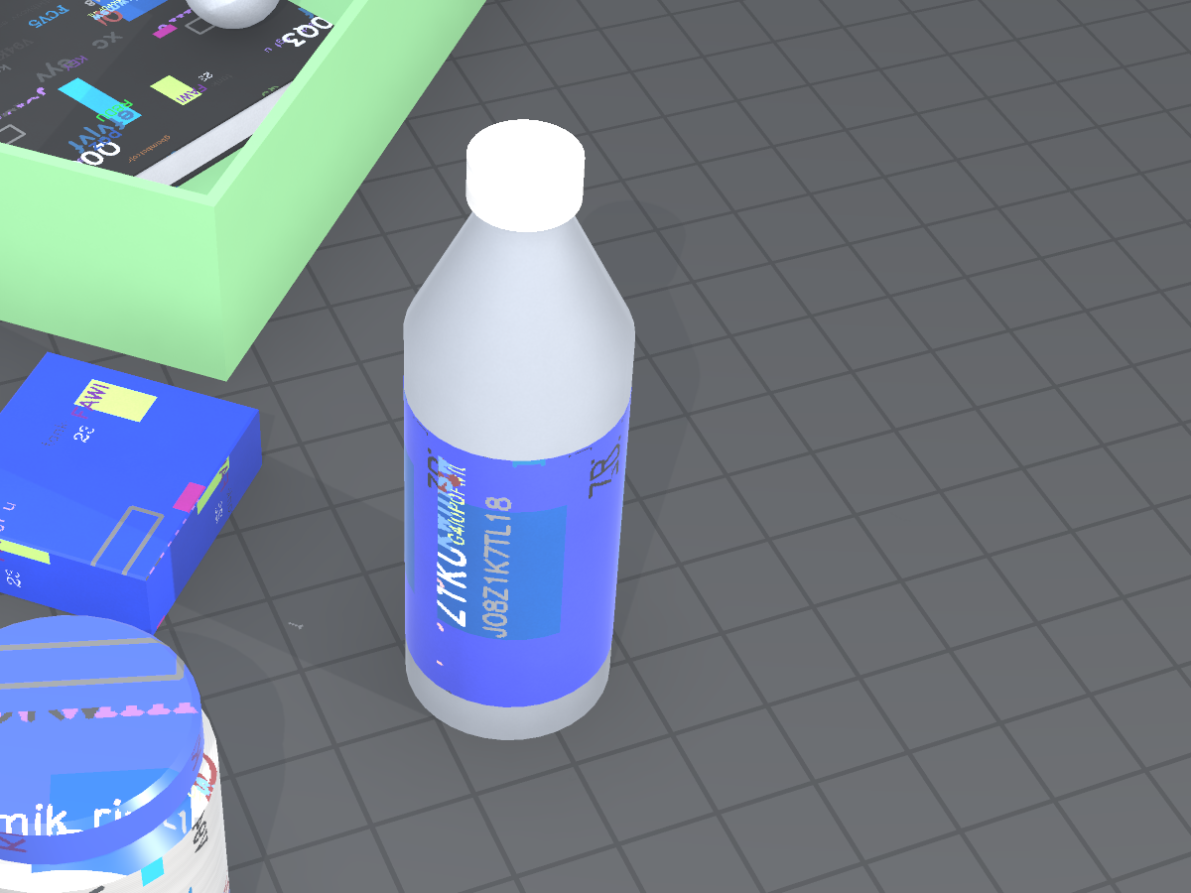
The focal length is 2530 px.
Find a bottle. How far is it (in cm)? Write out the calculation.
Position in the image: (515, 448)
Opposite edges: (404, 430), (627, 430)
Apparent size = 627 - 404 = 223 px
Actual size: about 6.1 cm
Distance from the camera = focal length * actual size / apparent size = 2530 * 6.1 / 223 = 69.2 cm
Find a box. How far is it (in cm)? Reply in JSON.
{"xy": [115, 488], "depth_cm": 78.3}
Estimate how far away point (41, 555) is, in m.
0.764
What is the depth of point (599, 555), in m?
0.715
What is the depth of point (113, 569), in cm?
75.8
